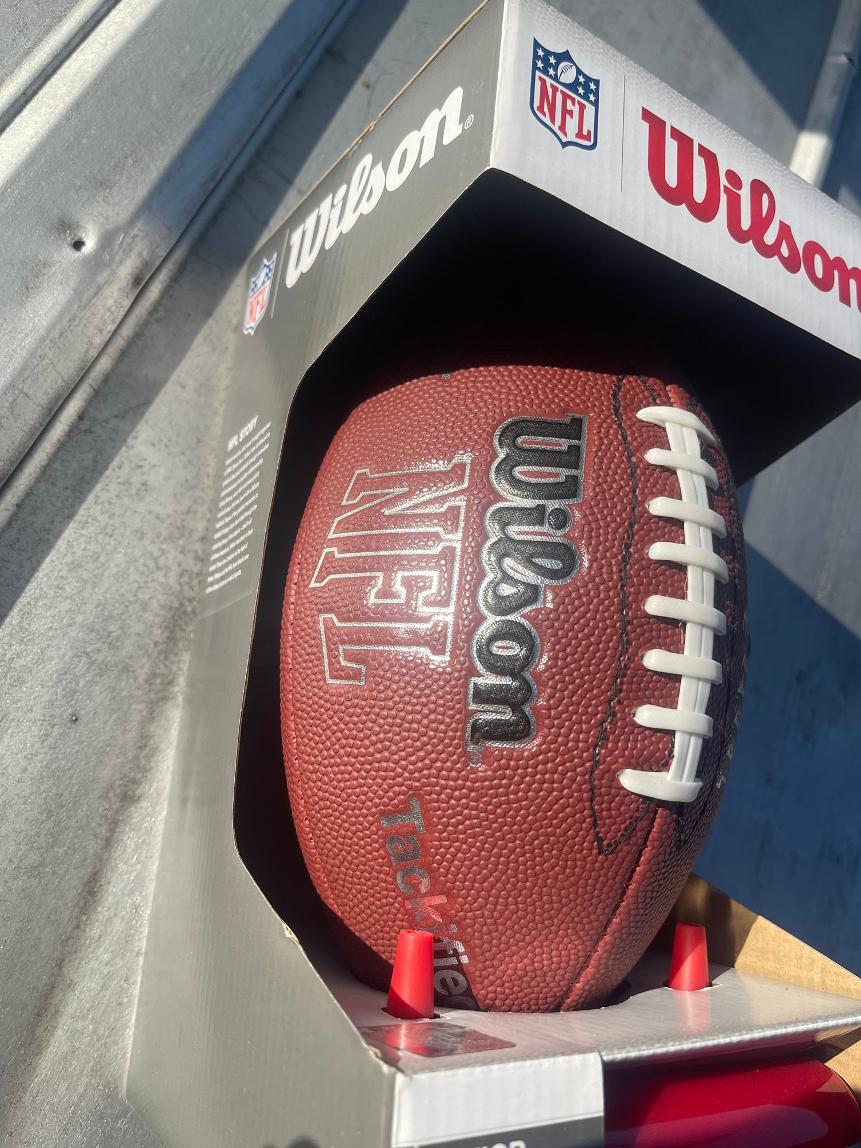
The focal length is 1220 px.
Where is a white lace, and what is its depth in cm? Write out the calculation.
Pixel: (683, 609)
Opposite edges: (676, 799), (690, 413)
Span in pixels = √((690 − 676)² + (799 − 413)²) = 386 px
Actual span ≈ 13.5 cm
Distance from the camera = focal length × actual span / span in pixels = 1220 × 13.5 / 386 = 42.7 cm
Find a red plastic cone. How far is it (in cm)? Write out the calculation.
Pixel: (412, 977)
Opposite edges: (408, 1019), (415, 929)
Span in pixels = √((415 − 408)² + (1019 − 929)²) = 90 px
Actual span ≈ 3.0 cm
Distance from the camera = focal length × actual span / span in pixels = 1220 × 3.0 / 90 = 40.7 cm
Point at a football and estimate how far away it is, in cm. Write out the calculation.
Pixel: (511, 676)
Opposite edges: (479, 1007), (543, 368)
Span in pixels = √((543 − 479)² + (1007 − 368)²) = 642 px
Actual span ≈ 22.1 cm
Distance from the camera = focal length × actual span / span in pixels = 1220 × 22.1 / 642 = 42.0 cm
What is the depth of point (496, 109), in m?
0.384
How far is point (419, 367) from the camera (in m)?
0.467
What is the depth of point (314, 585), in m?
0.448
